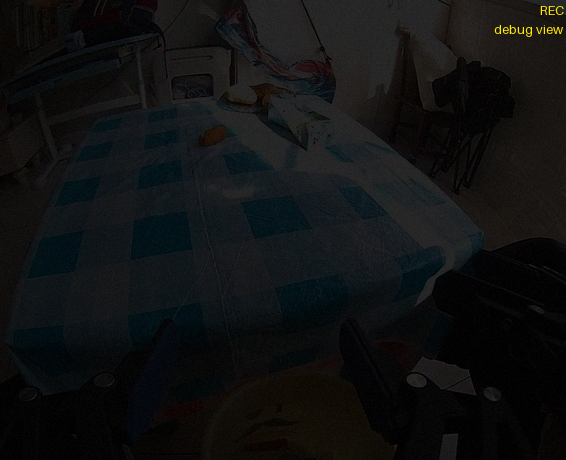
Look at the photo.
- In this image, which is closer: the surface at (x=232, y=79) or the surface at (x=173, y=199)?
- The surface at (x=173, y=199), it seems.
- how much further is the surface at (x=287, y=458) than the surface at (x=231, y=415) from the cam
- My estimate is 0.075 metres.
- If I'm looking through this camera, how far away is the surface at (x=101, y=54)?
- Roughly 0.777 metres.
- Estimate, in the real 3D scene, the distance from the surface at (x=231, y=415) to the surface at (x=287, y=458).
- It comes to 0.187 metres.
